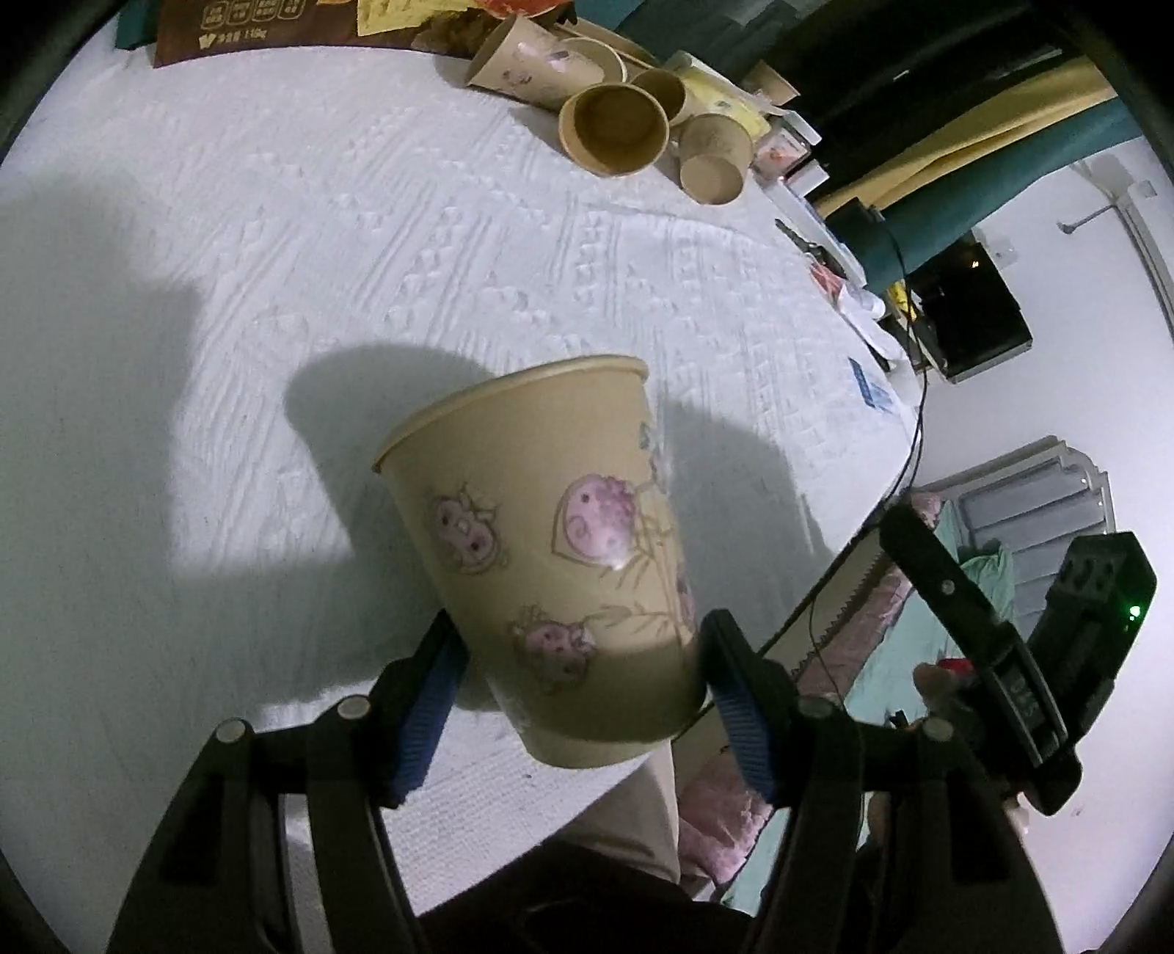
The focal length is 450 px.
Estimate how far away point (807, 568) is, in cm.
23.3
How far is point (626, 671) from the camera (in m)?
0.09
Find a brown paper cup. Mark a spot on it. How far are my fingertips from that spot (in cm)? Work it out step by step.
Where the fingertips would meet: at (579, 619), depth ≈ 13.1 cm
Brown paper cup: at (523, 485), depth ≈ 8.0 cm
Ahead = object depth − fingertip depth = 8.0 − 13.1 = -5.1 cm
Right of the fingertips ≈ -1.0 cm
Down from the fingertips ≈ -3.8 cm
Total distance = √(ahead² + right² + down²) = √((-5.1)² + (-1.0)² + (-3.8)²) = 6.4 cm
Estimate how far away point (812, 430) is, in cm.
28.3
